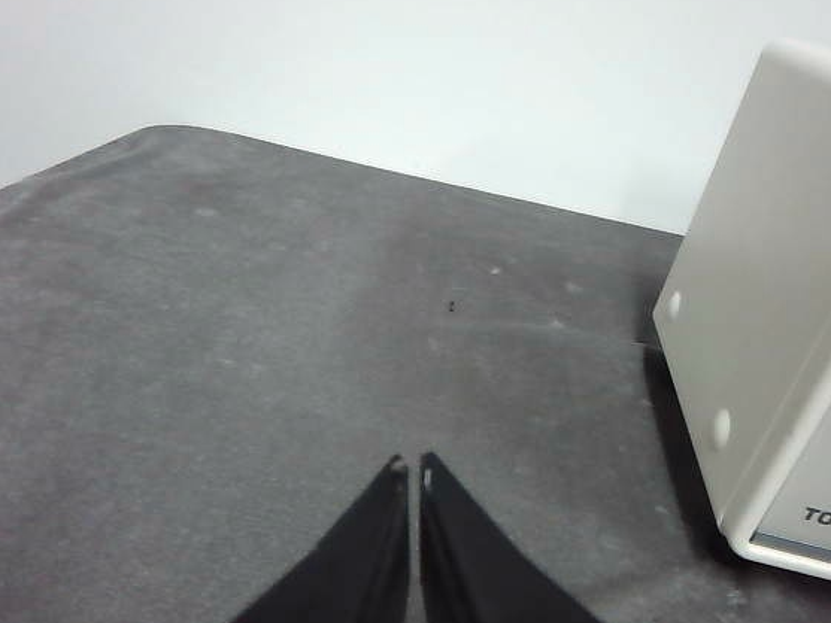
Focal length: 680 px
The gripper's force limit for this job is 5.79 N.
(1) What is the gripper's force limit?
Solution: 5.79 N
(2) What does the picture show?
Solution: A mostly bare dark grey surface with part of a white boxy object at the right and black gripper fingers at the bottom.
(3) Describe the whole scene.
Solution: A dark grey, slightly scuffed surface fills most of the view, with a plain pale background behind it. A white, boxy object with rounded edges stands at the right and is cut off by the frame. Two dark gripper fingers reach in from the bottom, nearly touching at their tips.
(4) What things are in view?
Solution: Dark grey surface, white boxy object, black gripper tips, pale wall
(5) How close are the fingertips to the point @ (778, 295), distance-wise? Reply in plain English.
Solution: Right now, the point @ (778, 295) is 217 millimeters from the gripper tips.
